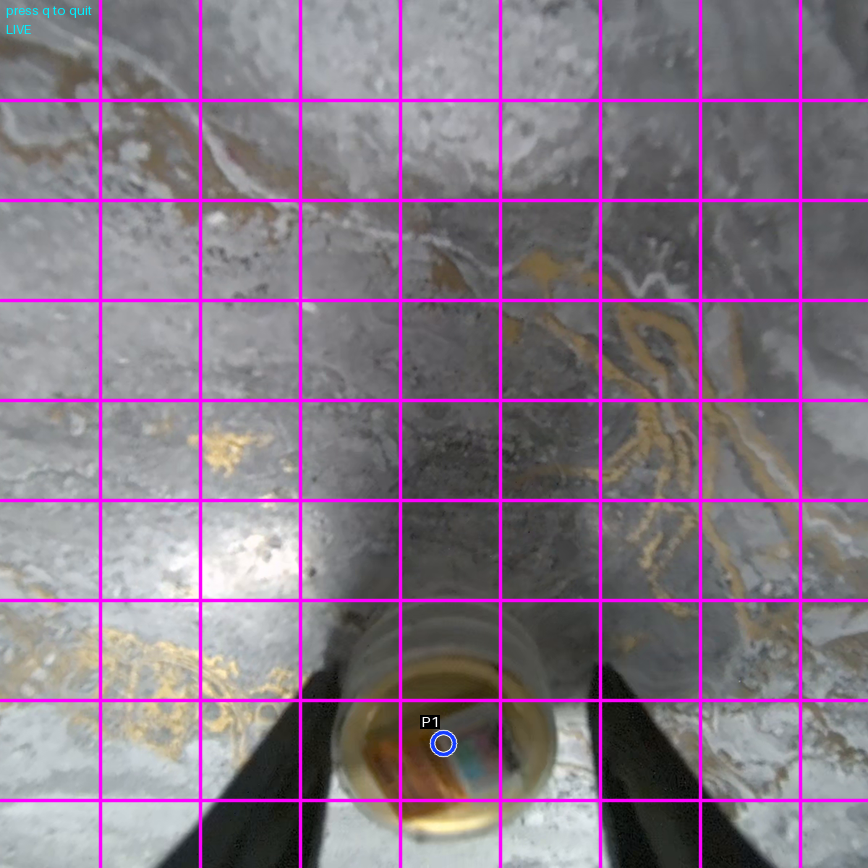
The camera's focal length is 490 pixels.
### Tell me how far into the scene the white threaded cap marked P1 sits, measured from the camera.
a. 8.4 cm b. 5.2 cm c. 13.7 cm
a.

